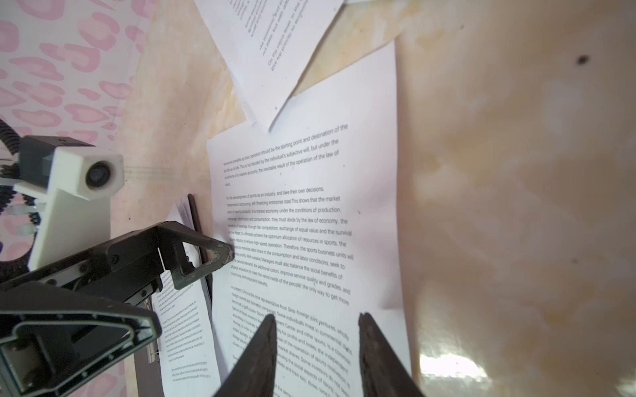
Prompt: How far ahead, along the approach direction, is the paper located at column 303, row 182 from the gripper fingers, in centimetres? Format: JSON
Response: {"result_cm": 8}

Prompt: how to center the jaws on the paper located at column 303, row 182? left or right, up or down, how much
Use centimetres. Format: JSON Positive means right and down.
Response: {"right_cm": -1, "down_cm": -3}

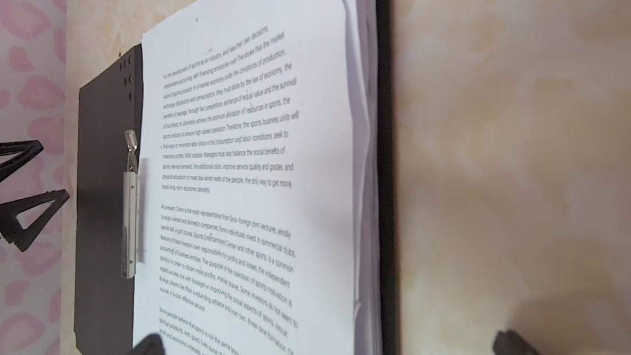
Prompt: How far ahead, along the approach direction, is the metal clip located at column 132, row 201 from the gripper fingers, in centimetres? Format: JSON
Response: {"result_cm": 18}

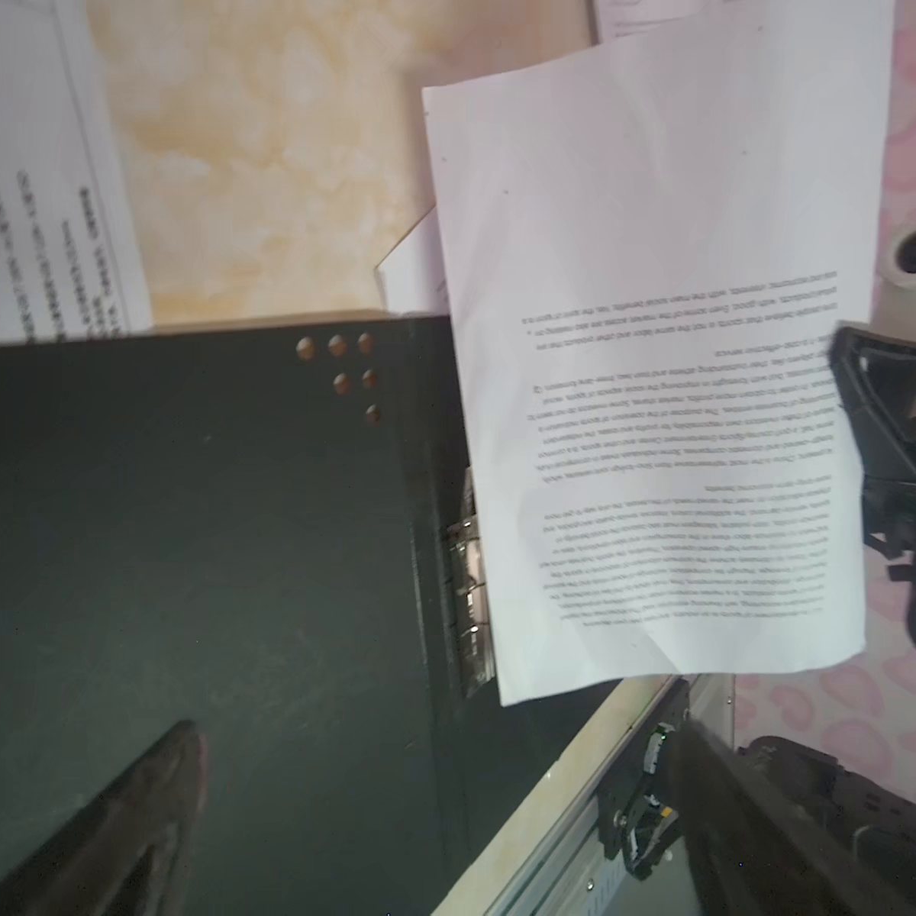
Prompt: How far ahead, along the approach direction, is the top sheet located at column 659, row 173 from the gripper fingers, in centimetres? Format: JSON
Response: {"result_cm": 20}

